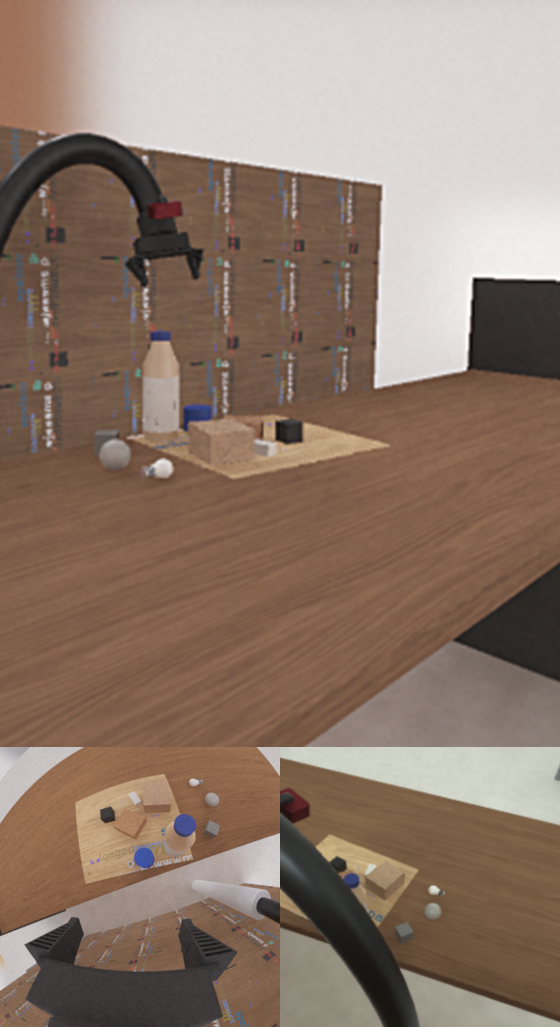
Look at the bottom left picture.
which nearer the spot at pixel (69, 905) or the box seen at (130, 823) = The box seen at (130, 823).
which nearer the cube seen at (211, 829) or the bottle seen at (178, 841) = The bottle.
which nearer the spot at pixel (72, 818) or the cylinder seen at (144, 858) = The cylinder seen at (144, 858).
which nearer the spot at pixel (163, 752) or the spot at pixel (136, 896) = The spot at pixel (163, 752).
point-to-point distance the box seen at (130, 823)–the bottle seen at (178, 841) = 16.0 cm.
the nut seen at (128, 864) camera depth = 33.3 cm.
further back: the spot at pixel (149, 864) or the spot at pixel (238, 850) = The spot at pixel (238, 850).
